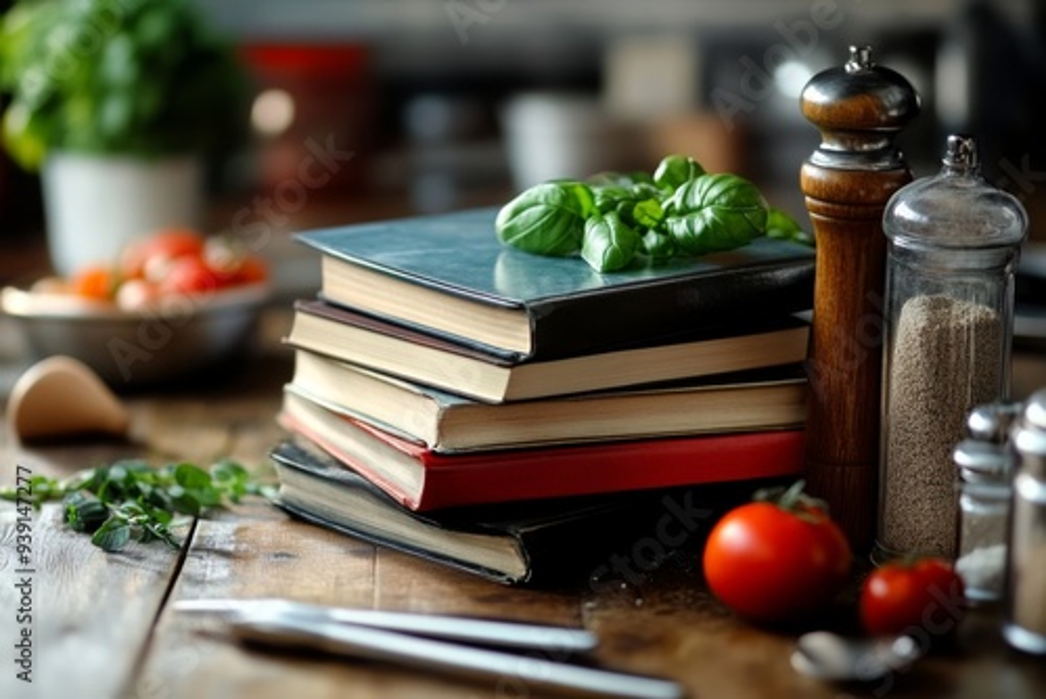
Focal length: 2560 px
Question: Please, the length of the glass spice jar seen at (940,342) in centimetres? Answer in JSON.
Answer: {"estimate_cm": 16.6}

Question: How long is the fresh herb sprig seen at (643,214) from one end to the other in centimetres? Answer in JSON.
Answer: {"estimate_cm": 12.0}

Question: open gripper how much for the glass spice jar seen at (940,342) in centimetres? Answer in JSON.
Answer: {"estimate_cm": 4.8}

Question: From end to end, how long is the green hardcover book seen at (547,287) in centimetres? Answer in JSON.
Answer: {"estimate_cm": 19.8}

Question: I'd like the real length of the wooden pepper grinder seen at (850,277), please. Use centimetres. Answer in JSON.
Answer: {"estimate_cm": 20.2}

